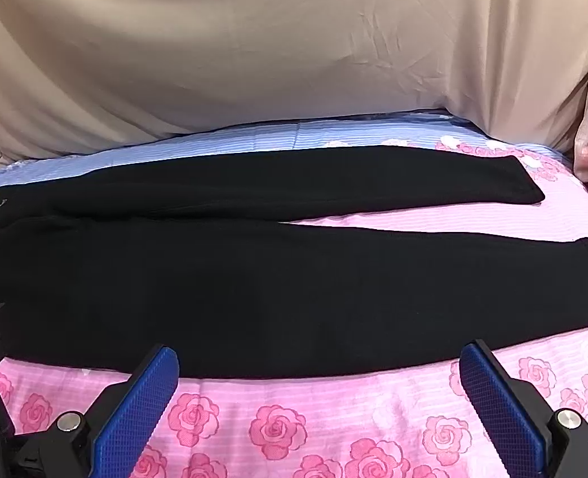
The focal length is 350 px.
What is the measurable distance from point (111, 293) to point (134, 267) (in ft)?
0.119

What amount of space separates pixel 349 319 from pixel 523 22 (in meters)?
0.543

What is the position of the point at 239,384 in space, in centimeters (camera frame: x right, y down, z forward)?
(-4.0, 10.4, 23.3)

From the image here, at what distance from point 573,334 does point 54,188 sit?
25.39 inches

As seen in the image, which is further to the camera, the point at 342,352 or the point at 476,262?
the point at 476,262

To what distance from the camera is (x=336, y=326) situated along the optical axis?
0.266m

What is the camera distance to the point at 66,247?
343 millimetres

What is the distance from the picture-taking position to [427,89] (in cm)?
52.2

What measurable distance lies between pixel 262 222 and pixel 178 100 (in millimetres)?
287

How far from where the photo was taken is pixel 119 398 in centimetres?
8.0

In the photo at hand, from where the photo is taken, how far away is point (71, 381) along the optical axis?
22.7 centimetres

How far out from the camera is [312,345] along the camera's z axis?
0.254 metres

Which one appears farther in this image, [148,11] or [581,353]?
[148,11]

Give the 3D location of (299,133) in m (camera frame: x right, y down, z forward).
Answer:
(0.008, -0.178, 0.572)

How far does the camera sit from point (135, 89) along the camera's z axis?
1.582 ft

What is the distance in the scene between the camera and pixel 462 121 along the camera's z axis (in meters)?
0.592

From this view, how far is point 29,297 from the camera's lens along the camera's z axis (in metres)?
0.286

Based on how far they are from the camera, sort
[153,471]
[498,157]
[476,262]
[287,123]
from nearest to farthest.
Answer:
[153,471] < [476,262] < [498,157] < [287,123]

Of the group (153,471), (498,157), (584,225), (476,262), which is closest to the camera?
(153,471)

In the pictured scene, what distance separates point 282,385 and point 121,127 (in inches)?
21.57

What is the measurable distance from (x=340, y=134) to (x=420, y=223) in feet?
0.829

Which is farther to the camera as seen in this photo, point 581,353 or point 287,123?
point 287,123

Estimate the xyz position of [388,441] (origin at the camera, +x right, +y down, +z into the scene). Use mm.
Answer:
(59, 130, 192)
